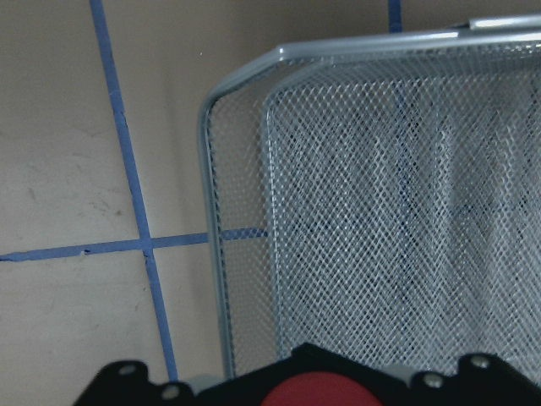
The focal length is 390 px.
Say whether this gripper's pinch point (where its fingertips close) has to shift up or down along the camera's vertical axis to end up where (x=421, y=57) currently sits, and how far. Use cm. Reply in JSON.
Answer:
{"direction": "up", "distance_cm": 11.9}

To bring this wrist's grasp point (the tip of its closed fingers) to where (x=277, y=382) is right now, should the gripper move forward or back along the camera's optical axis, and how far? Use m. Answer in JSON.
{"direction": "back", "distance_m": 0.047}

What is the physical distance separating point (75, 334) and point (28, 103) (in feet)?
0.735

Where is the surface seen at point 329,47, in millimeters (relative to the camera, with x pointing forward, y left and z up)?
(154, -21, 60)

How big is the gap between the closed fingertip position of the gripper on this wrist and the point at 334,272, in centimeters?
19.8

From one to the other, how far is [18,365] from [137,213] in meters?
0.214

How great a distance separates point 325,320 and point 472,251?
14.6 cm

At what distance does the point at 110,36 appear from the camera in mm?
316

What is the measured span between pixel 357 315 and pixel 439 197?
0.130m

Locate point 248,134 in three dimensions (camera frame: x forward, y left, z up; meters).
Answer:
(0.336, 0.024, 0.056)

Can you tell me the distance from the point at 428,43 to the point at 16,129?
0.337 metres

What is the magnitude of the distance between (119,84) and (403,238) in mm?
275

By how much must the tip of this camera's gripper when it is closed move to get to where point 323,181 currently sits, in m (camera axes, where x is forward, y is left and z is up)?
(0.174, -0.030, 0.076)

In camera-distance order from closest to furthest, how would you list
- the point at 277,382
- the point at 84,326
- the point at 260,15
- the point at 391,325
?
1. the point at 277,382
2. the point at 260,15
3. the point at 391,325
4. the point at 84,326

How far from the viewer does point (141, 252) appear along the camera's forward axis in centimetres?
36.6

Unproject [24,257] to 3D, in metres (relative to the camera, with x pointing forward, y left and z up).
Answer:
(0.367, 0.236, -0.054)

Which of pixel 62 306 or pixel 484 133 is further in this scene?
pixel 62 306

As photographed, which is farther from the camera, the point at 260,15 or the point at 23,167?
the point at 23,167

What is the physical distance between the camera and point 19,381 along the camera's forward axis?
0.403 m

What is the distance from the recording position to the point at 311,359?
119mm

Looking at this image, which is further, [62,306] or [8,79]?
[62,306]

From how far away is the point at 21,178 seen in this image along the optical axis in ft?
1.137

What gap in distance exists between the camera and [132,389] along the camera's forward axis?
0.105 m

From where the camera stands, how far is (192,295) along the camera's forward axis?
0.378 meters

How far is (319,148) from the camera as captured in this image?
0.327 m

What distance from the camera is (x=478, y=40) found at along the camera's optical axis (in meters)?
0.150

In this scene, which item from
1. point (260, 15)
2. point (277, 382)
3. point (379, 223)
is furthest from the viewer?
point (379, 223)
